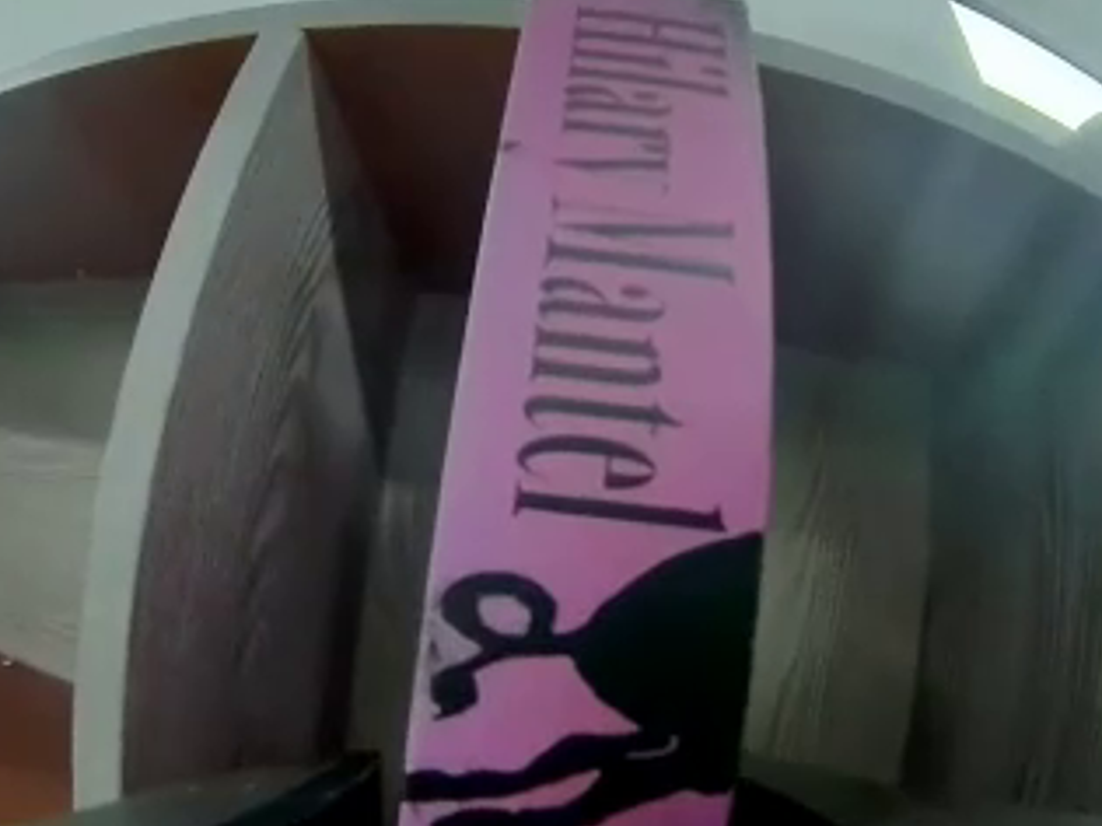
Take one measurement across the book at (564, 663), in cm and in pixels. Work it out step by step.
Physical size: about 2.9 cm
Endpoints: (420, 646), (746, 686)
Apparent size = sqrt((746 - 420)^2 + (686 - 646)^2) = 328 px
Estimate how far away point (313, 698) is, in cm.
15.9
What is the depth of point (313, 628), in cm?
15.5
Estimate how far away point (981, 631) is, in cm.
16.5
